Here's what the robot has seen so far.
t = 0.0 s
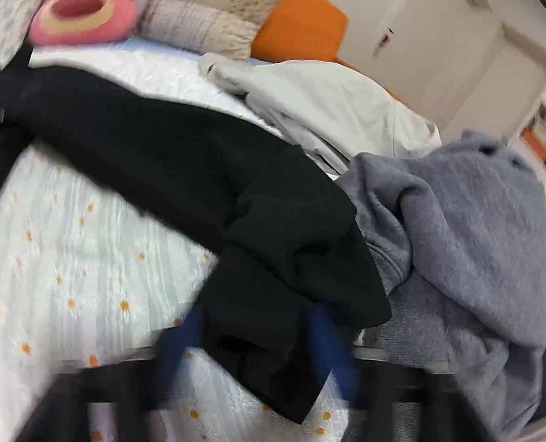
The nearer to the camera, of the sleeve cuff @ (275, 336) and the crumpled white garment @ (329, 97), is the sleeve cuff.
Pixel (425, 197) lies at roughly 16.0 cm from the camera.
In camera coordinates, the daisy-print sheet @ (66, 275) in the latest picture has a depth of 10.1 cm.
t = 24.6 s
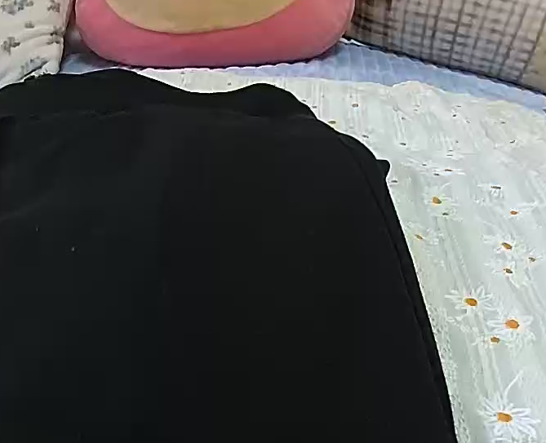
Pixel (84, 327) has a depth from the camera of 16.0 cm.
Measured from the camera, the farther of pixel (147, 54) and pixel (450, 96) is pixel (147, 54).
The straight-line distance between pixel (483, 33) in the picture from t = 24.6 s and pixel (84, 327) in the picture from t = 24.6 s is 58.5 cm.
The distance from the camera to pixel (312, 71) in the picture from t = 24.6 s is 54.5 cm.
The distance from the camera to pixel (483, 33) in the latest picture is 56.5 cm.
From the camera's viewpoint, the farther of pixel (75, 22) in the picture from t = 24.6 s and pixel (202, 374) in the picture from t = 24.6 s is pixel (75, 22) in the picture from t = 24.6 s.
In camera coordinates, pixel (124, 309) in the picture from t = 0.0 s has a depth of 10.7 cm.
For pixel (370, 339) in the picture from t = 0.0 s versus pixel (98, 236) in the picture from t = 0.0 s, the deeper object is pixel (370, 339) in the picture from t = 0.0 s.
